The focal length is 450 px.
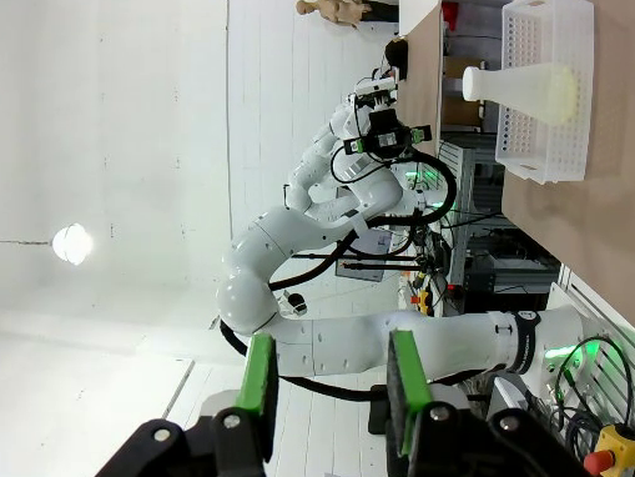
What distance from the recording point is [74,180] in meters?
4.28

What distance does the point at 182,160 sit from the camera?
4.32 meters

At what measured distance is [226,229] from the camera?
462.2 centimetres

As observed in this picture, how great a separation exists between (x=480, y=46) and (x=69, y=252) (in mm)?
4147

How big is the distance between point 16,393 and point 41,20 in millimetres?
3516

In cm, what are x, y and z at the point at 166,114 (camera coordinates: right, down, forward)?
(-147.1, -121.1, 413.2)

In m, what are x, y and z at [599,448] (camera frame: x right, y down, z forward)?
(0.446, 0.332, 0.561)

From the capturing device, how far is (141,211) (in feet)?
14.68

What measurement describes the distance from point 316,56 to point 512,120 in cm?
366.8

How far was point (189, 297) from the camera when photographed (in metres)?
4.44

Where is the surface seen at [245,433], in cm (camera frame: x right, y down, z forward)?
(-1.7, 4.7, 10.2)

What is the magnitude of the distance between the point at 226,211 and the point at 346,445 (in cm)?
266.6

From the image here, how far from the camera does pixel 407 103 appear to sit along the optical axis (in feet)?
7.47

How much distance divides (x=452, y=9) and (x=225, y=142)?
2.48 m

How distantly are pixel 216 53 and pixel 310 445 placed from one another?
3460 millimetres

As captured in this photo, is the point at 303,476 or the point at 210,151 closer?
the point at 303,476

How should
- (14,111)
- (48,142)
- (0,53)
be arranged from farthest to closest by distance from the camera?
1. (48,142)
2. (14,111)
3. (0,53)

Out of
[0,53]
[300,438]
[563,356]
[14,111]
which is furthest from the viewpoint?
[14,111]

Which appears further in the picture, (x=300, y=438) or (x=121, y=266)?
(x=121, y=266)

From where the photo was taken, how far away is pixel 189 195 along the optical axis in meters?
4.45

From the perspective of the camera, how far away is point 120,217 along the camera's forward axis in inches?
176.28

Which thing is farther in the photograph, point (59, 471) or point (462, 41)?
point (462, 41)

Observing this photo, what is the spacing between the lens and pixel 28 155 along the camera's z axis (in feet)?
12.93
